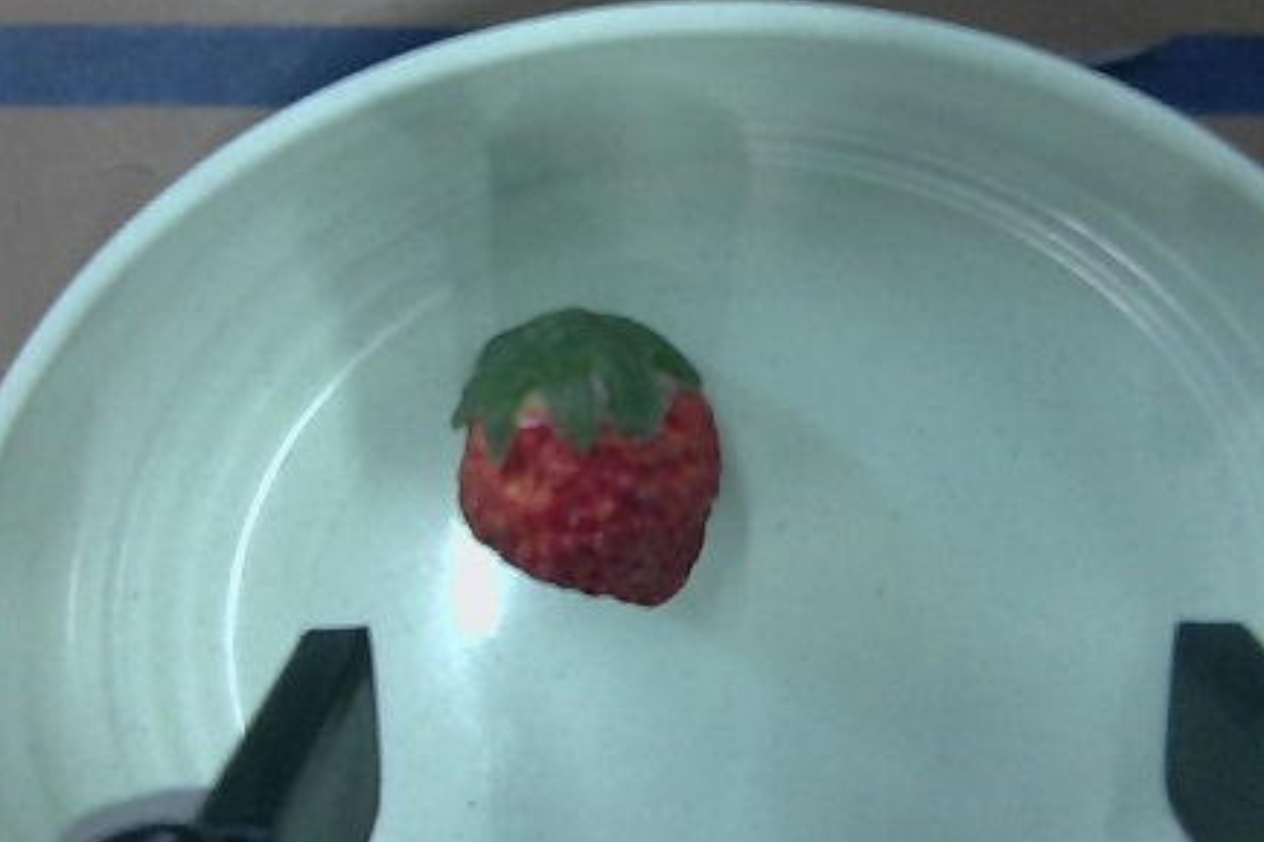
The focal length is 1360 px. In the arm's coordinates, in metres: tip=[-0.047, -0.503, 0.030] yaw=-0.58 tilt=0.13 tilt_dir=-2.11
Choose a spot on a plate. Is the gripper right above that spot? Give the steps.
Plate: at (1090, 482)
Going straight down, the gripper lands at: (761, 565)
Offset right in the picture ≈ 0.042 m
Offset up in the picture ≈ 0.012 m
Picture right, in the arm's axes = (cos(yaw), sin(yaw)) = (cos(-0.58), sin(-0.58)) = (0.836, -0.548)
Picture up, in the arm's axes = (-sin(yaw), cos(yaw)) = (0.548, 0.836)
Move = offset right · picture right + offset up · picture up = 0.042 · (0.836, -0.548) + 0.012 · (0.548, 0.836) = (0.042, -0.013) m
Target = tip + move = (-0.047, -0.503) + (0.042, -0.013) = (-0.005, -0.516) m
Length of the move = √(0.042² + (-0.013)²) = 0.044 m
Lined up (within 0.02 m)? 0.044 ≥ 0.02, so no
